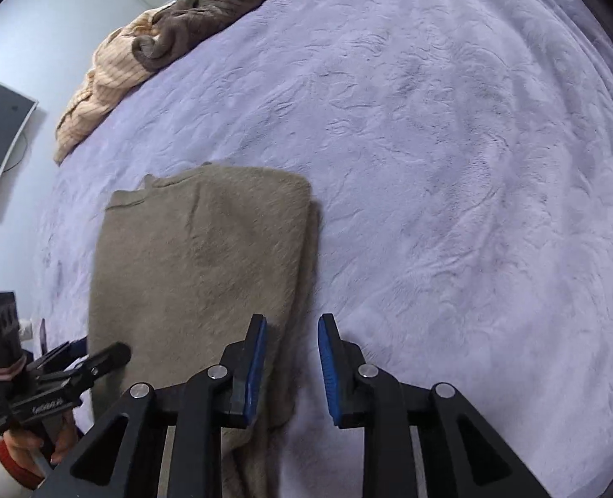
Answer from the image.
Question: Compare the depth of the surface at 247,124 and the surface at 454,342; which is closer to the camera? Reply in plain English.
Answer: The surface at 454,342.

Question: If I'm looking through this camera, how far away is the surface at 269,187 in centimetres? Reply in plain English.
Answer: Looks like 16.3 centimeters.

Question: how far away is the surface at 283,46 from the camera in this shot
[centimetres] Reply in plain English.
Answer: It's roughly 24.7 centimeters from the lens.

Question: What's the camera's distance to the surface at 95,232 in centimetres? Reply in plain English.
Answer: 31.2 centimeters or so.

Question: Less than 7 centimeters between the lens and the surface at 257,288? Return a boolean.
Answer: False

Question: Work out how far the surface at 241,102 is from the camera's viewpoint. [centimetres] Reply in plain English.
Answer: Approximately 24.2 centimeters.

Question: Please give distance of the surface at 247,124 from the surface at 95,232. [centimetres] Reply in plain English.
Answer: They're about 30.7 centimeters apart.

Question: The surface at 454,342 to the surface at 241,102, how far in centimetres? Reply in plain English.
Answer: Best guess: 28.5 centimeters.

